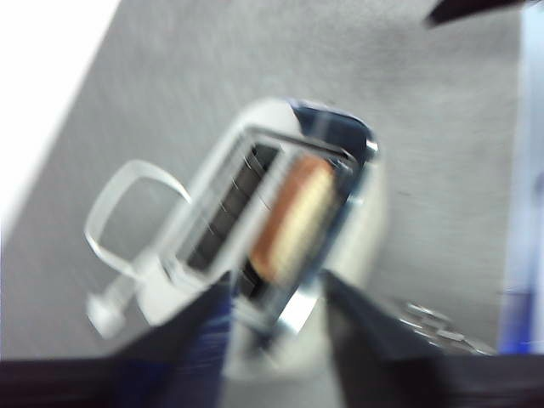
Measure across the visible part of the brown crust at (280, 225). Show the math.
Physical size ≈ 11.4 cm
Endpoints: (256, 271), (318, 157)
Size in pixels = sqrt((318 - 256)^2 + (271 - 157)^2) = 130 px
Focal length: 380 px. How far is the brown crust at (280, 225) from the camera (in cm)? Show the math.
Distance from the camera = focal length * physical size / size in pixels = 380 * 11.4 / 130 = 33.3 cm
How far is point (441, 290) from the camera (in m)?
0.438
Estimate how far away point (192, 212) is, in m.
0.364
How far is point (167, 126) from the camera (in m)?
0.660
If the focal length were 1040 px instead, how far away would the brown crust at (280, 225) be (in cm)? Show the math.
Distance from the camera = focal length * physical size / size in pixels = 1040 * 11.4 / 130 = 91.2 cm
